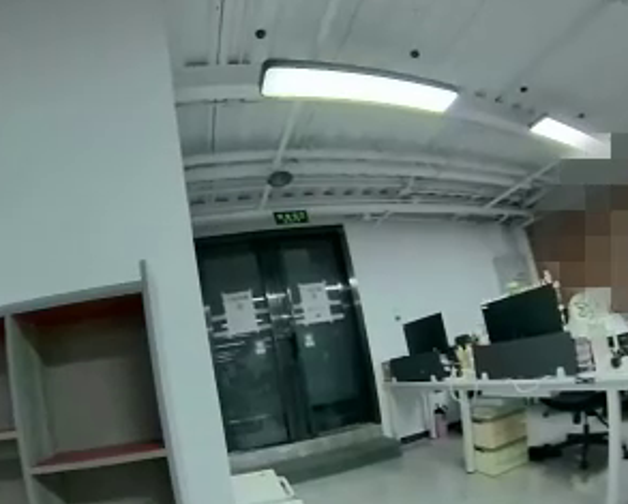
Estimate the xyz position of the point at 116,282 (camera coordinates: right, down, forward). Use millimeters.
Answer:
(-400, 43, 589)

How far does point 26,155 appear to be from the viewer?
2.084 feet

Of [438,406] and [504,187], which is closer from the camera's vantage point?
[438,406]

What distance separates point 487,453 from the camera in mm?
2198

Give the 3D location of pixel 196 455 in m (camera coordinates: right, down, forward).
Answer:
(-0.216, 0.383, 0.503)

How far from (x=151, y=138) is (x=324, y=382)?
10.476 feet

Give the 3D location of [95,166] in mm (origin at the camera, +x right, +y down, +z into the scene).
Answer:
(-495, -234, 679)

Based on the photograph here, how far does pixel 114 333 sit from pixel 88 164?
0.42m

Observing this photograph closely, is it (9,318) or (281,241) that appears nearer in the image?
(9,318)

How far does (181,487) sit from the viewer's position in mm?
379

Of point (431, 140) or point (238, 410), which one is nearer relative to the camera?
point (238, 410)

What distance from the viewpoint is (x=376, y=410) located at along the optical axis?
342.2cm

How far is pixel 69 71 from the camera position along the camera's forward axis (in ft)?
2.55

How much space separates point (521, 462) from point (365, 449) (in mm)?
1490

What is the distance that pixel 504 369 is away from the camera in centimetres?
206.6

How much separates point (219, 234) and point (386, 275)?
2051 millimetres

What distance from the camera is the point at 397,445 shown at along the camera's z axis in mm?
3080

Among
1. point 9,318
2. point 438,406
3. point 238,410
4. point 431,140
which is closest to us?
point 9,318

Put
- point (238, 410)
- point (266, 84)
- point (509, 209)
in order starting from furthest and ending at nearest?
point (509, 209) → point (238, 410) → point (266, 84)

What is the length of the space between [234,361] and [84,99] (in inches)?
114.44

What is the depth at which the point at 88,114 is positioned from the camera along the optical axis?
2.403 feet

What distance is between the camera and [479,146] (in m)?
3.45

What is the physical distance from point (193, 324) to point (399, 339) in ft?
11.69
